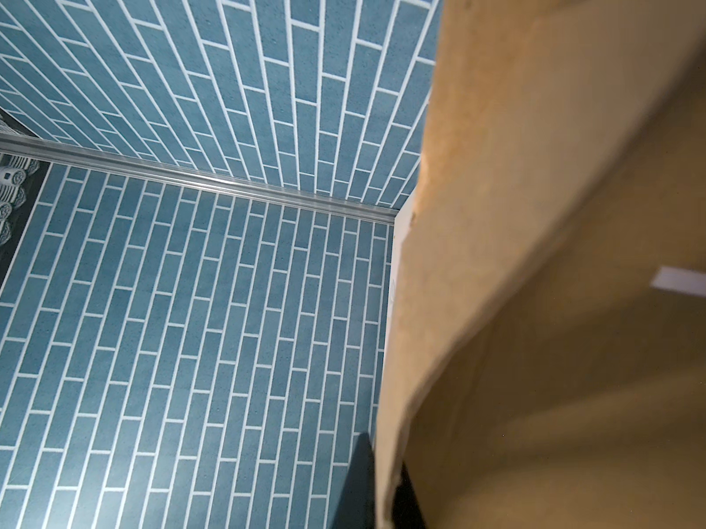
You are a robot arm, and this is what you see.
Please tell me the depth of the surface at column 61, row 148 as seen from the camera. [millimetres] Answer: about 749 mm
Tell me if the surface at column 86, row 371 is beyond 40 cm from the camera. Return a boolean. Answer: true
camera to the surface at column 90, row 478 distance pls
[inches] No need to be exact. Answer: about 24 in
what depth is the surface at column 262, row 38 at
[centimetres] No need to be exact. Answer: about 42 cm
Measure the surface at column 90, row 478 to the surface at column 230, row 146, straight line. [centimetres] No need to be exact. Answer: about 69 cm
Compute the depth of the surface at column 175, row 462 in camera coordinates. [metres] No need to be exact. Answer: about 0.65 m
